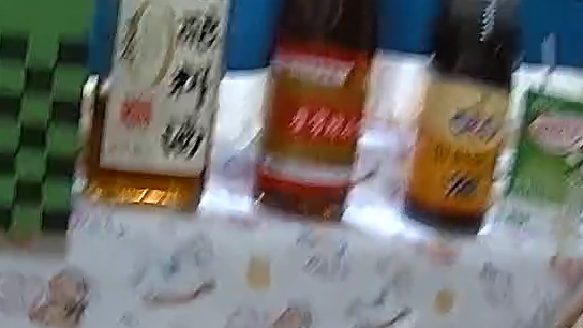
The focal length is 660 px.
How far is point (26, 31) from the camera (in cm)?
27.4
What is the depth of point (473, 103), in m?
0.39
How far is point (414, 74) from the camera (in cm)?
41.8
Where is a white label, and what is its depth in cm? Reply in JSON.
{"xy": [175, 4], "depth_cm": 34.0}
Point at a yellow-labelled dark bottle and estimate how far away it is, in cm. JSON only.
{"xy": [466, 106], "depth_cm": 39.2}
